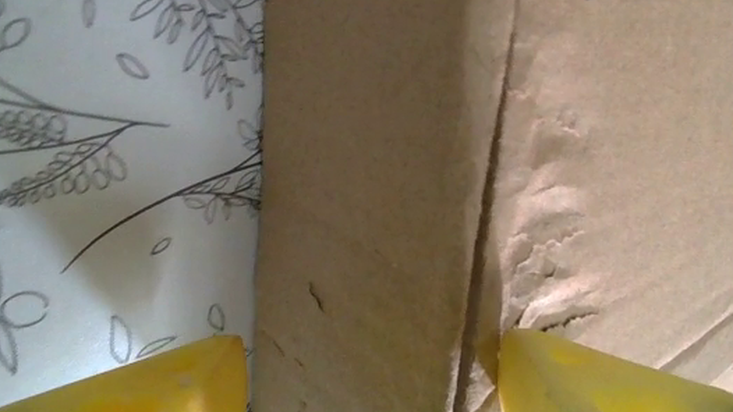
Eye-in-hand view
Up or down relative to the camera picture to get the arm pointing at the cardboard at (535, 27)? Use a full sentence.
To aim directly at the cardboard at (535, 27), the end effector must shift, in its own camera frame, up.
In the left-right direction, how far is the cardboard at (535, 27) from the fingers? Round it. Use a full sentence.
Compared with the fingertips, the cardboard at (535, 27) sits off to the side by 3cm right.
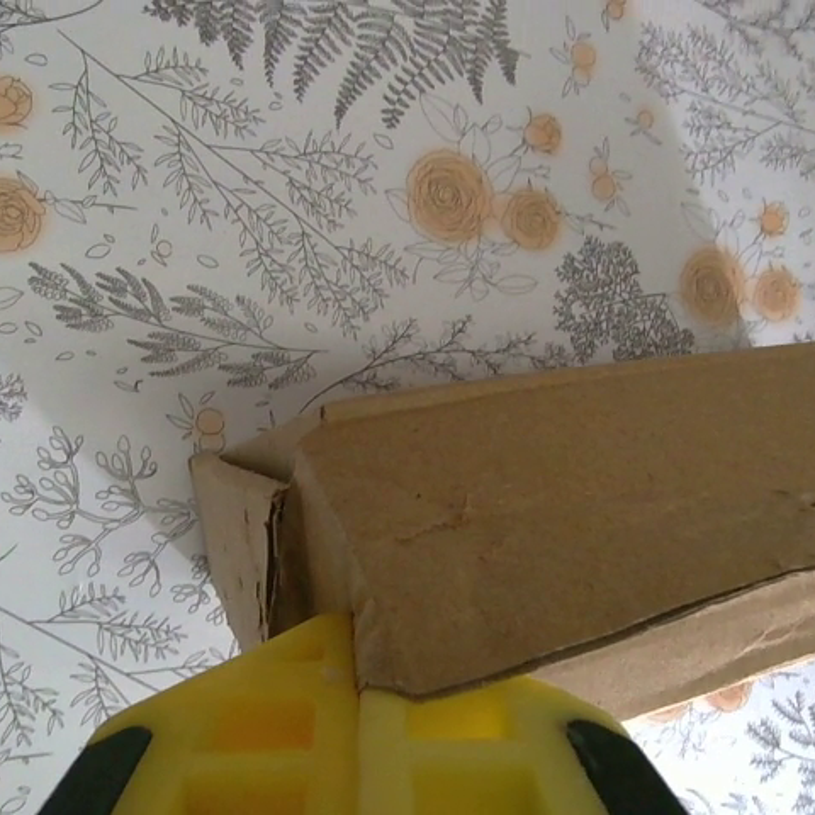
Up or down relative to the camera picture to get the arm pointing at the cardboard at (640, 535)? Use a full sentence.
To aim directly at the cardboard at (640, 535), the end effector must shift, in its own camera frame, up.
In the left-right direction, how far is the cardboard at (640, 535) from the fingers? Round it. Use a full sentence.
Compared with the fingertips, the cardboard at (640, 535) sits off to the side by 4cm right.
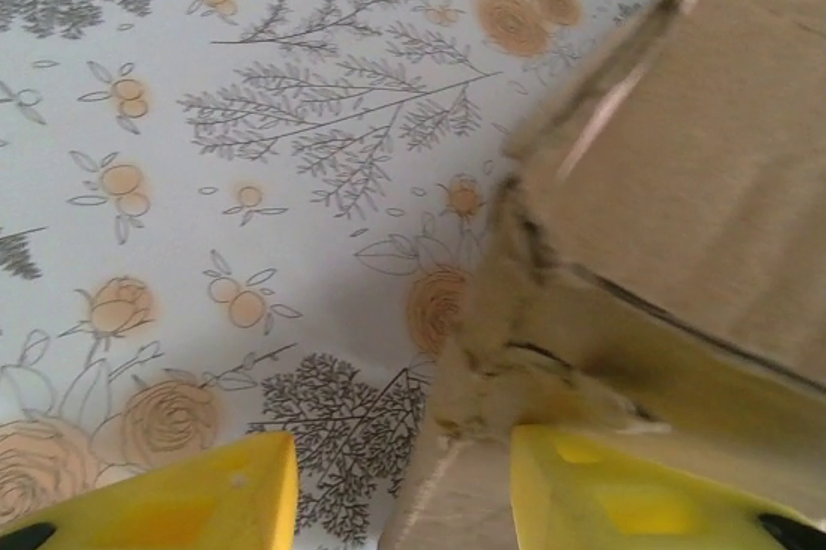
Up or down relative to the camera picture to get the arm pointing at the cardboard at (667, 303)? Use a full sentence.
To aim directly at the cardboard at (667, 303), the end effector must shift, in its own camera frame, up.
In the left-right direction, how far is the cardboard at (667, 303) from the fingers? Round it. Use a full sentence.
Compared with the fingertips, the cardboard at (667, 303) sits off to the side by 3cm right.
